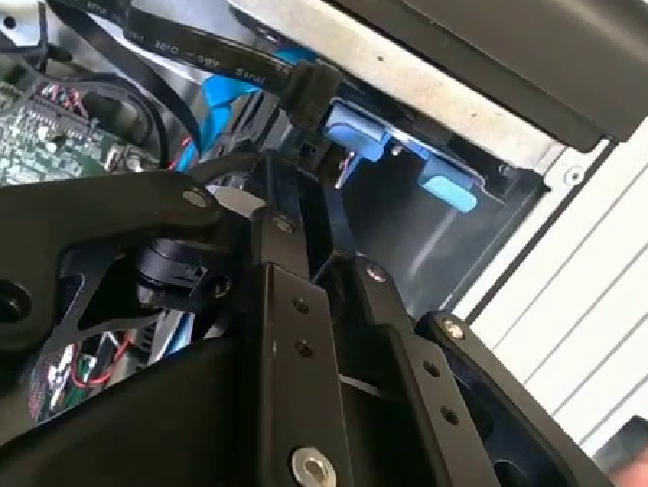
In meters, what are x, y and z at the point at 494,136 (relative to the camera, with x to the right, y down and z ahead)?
(0.043, -0.027, 0.147)

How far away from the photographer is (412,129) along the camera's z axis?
0.159 m

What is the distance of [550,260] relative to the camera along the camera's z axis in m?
0.367

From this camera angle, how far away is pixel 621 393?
17.04 inches

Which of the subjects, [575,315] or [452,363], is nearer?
[452,363]

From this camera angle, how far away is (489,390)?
11.1 centimetres

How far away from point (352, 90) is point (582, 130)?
5.9 cm

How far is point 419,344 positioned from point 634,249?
318 millimetres

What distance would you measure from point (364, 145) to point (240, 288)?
6.7cm

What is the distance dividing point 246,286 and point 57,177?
23.2cm

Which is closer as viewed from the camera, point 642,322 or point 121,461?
point 121,461

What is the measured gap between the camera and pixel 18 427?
0.065 meters

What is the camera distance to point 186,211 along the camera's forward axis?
0.349 ft

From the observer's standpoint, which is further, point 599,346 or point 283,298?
point 599,346

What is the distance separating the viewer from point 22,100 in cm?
26.3

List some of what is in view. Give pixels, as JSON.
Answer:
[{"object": "flat black disk wire", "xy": [146, 26]}]

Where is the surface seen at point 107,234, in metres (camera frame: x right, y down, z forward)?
(-0.035, -0.001, 0.089)

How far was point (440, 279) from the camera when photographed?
0.192 metres
